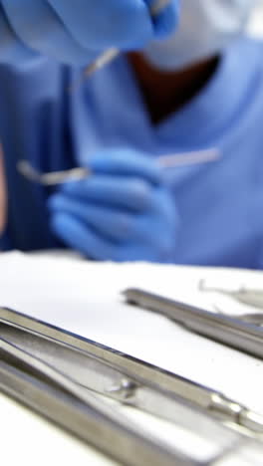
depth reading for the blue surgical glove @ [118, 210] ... 0.59 m
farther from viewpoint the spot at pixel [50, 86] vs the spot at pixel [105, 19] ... the spot at pixel [50, 86]
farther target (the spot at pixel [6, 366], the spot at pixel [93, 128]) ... the spot at pixel [93, 128]
